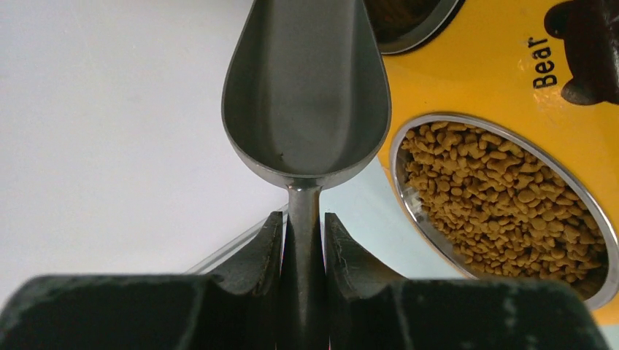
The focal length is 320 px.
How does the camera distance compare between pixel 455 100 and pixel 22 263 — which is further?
pixel 22 263

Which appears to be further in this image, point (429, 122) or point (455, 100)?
point (429, 122)

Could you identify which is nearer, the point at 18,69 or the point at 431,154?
the point at 431,154

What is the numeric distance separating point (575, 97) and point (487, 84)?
0.03m

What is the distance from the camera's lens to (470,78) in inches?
5.61

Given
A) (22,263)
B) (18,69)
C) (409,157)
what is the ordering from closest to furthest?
(409,157) → (18,69) → (22,263)

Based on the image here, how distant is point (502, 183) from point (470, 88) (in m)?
0.06

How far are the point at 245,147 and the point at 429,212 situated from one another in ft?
0.53

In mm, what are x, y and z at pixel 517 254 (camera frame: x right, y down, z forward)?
(131, 50, 198)

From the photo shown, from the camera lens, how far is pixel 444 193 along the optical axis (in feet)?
0.65

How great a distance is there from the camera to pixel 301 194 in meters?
0.13

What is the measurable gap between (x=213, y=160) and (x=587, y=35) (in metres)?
0.46

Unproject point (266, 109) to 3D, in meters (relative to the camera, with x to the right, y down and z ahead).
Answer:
(-0.024, -0.036, 0.171)

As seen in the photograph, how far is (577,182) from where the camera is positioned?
0.13 meters

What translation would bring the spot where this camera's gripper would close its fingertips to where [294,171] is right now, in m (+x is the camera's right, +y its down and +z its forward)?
(-0.007, -0.021, 0.006)

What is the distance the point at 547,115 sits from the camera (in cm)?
12.3

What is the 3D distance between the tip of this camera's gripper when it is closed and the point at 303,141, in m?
0.04

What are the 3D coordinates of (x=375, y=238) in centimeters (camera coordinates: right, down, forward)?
(9.7, 9.5, 47.8)

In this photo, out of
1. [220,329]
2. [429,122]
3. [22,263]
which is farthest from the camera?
[22,263]

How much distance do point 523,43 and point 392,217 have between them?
296mm

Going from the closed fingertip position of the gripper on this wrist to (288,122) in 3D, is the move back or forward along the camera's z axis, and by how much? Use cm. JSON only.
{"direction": "forward", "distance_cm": 2.1}

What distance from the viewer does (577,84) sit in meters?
0.11

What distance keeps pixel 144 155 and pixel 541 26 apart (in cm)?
42.8

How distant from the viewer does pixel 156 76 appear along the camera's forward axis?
351mm

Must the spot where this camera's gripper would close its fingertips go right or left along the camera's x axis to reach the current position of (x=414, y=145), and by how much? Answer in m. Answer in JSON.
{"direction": "right", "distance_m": 0.067}

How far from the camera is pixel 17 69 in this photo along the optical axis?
0.28 metres

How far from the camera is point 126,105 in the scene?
13.90 inches
